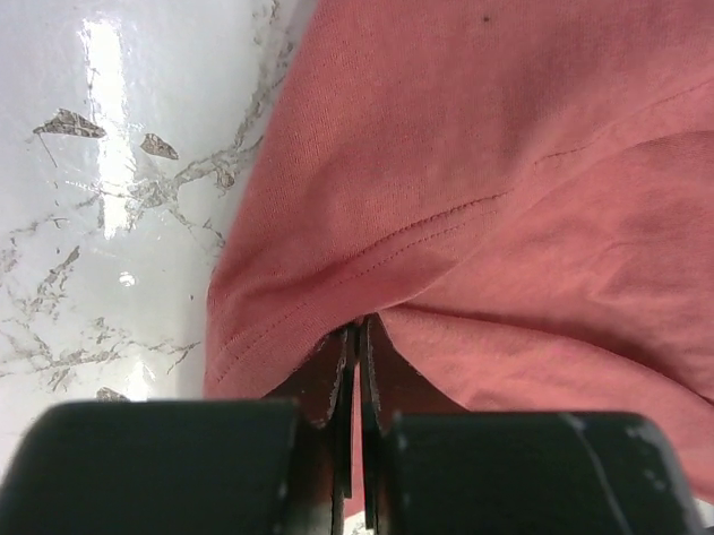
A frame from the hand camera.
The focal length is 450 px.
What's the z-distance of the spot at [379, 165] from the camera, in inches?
4.8 in.
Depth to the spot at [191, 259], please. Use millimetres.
135 mm.
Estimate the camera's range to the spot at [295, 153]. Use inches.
4.6 in.
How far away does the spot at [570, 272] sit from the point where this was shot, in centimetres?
16.4 cm.
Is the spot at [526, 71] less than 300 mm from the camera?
Yes.
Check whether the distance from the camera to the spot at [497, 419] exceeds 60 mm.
No.
